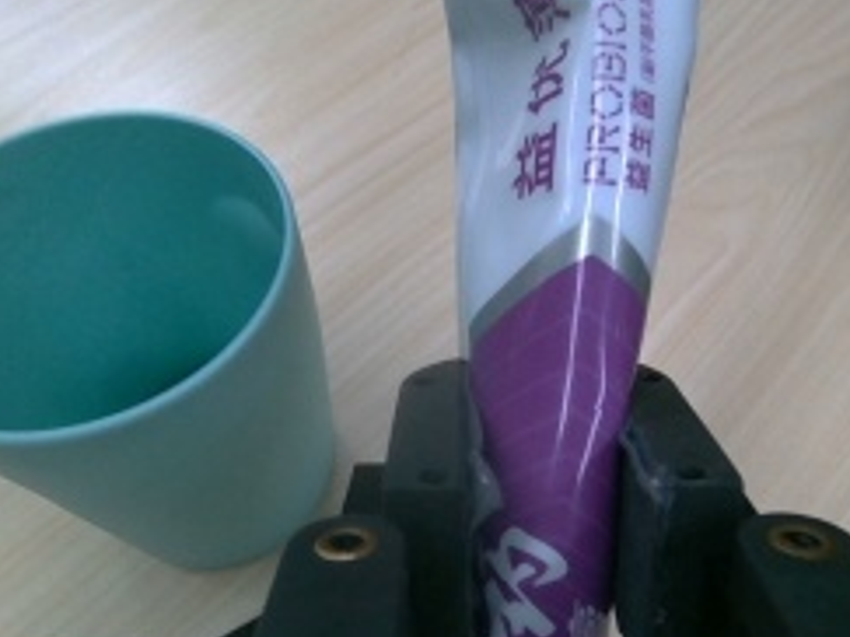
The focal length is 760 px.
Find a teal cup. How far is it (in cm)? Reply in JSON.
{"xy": [92, 330], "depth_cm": 20.3}
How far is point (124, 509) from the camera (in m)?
0.159
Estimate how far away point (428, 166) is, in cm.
30.5
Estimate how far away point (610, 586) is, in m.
0.087
